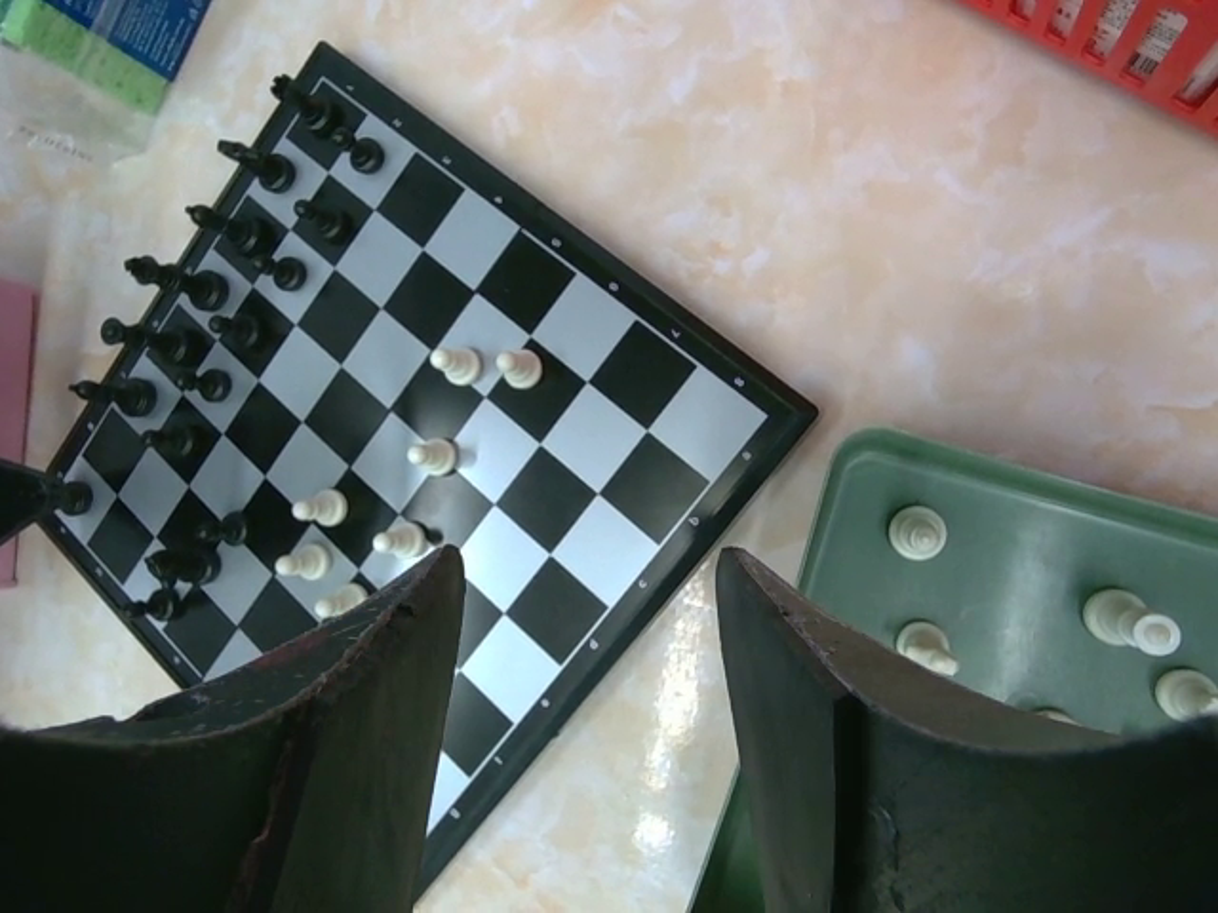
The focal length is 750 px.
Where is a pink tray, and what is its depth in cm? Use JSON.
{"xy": [19, 299], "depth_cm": 39.4}
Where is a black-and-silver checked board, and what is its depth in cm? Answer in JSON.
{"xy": [598, 484], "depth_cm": 29.5}
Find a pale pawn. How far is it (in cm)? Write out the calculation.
Position in the image: (328, 508)
Opposite edges: (294, 507), (347, 507)
Apparent size = 347 − 294 = 53 px
Actual size ≈ 2.3 cm
Depth = focal length × actual size ÷ apparent size = 750 × 2.3 ÷ 53 = 32.5 cm
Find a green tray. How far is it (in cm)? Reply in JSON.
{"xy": [1038, 541], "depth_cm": 26.4}
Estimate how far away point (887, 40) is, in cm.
28.6
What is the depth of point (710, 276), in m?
0.302
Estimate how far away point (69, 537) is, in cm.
37.1
